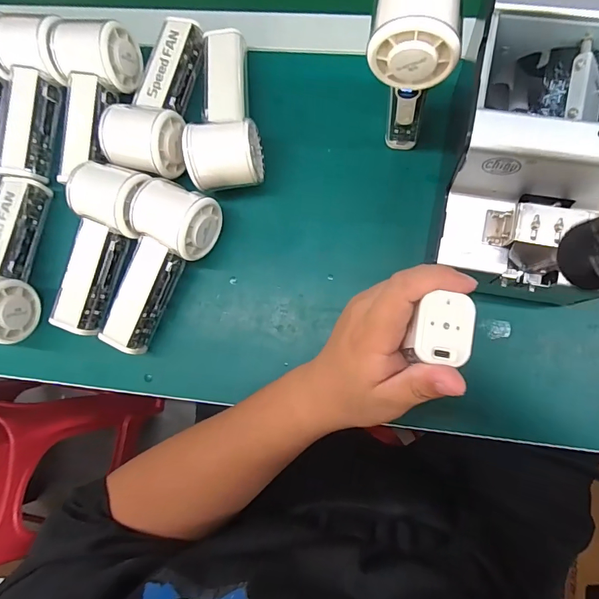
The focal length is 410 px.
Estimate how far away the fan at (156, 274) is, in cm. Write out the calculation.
Edges: (184, 188), (129, 354)
Physical size ≈ 15.4 cm
Size in the image = sqrt((184 - 129)^2 + (354 - 188)^2) = 175 px
Depth = focal length * physical size / size in the image = 410 * 15.4 / 175 = 36.1 cm
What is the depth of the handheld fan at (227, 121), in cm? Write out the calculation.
Edges: (206, 32), (231, 189)
Physical size ≈ 14.5 cm
Size in the image = sqrt((231 - 206)^2 + (189 - 32)^2) = 159 px
Depth = focal length * physical size / size in the image = 410 * 14.5 / 159 = 37.4 cm
